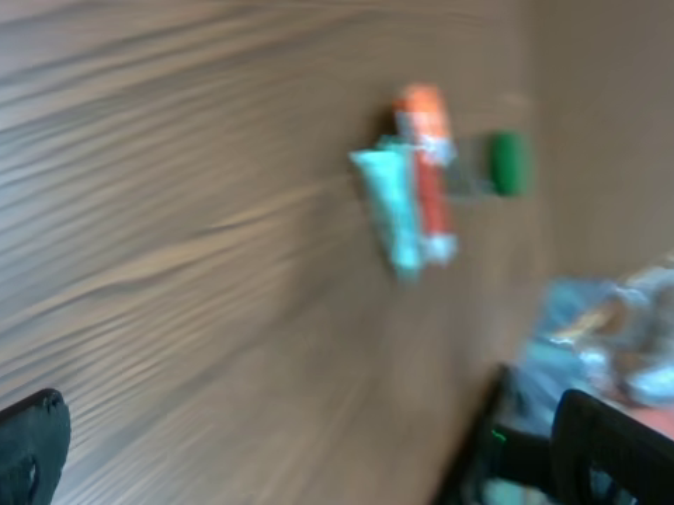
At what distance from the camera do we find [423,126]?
0.425 metres

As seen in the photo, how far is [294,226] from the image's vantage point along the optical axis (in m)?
0.316

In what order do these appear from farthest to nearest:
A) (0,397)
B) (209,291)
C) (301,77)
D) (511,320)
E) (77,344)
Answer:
(511,320)
(301,77)
(209,291)
(77,344)
(0,397)

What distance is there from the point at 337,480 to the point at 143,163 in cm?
27.5

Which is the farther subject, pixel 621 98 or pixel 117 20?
pixel 621 98

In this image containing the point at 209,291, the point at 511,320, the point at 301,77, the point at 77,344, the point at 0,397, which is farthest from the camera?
the point at 511,320

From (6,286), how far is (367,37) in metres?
0.348

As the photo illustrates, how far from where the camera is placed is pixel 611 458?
0.081 metres

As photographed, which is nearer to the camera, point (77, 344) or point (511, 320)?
point (77, 344)

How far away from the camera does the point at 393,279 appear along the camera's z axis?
43.3 cm

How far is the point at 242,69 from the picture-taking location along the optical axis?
0.279 m

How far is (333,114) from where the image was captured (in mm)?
358

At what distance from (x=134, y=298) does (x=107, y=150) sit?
2.81 inches

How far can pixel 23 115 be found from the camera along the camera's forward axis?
17.6 centimetres

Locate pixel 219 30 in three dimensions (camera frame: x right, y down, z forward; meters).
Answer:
(-0.070, -0.132, 0.265)

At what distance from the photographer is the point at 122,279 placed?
211 mm

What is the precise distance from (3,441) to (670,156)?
1.032 meters

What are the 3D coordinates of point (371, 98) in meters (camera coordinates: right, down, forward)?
(0.030, -0.136, 0.408)

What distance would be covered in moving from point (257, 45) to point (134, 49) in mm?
94

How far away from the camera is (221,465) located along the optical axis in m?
0.258

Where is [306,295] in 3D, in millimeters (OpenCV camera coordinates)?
(-22, 31, 326)

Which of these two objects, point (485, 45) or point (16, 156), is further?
point (485, 45)

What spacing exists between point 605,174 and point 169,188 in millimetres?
907
